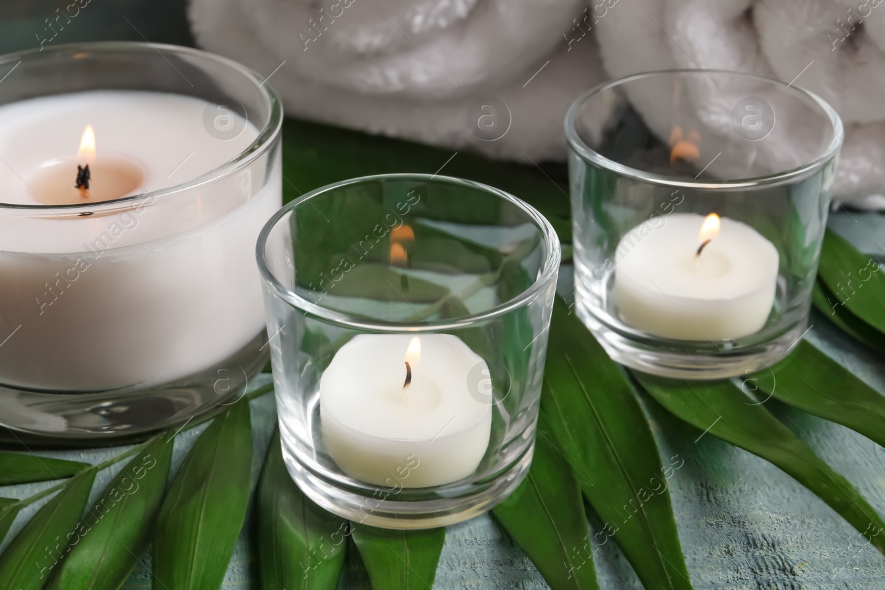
Question: What is the longest dimension of the burning wick at (86, 157)? Give it in centimeters. No need to be exact.
Answer: I'd guess 2 cm.

Question: Where along the depth axis is the clear glass rim at (128, 200), counting from the camera? Give it in centimeters. No need to be exact.
Answer: I'd estimate 33 cm.

Question: Depth to the green palm leaf at (552, 518), please. Give it in centimeters. No need to be exact.
Answer: 33 cm.

Question: Measure the straight-line distance from the clear glass rim at (128, 200) to the burning wick at (86, 157). Give it in centimeters. No need to be exact.
Answer: Roughly 5 cm in a straight line.

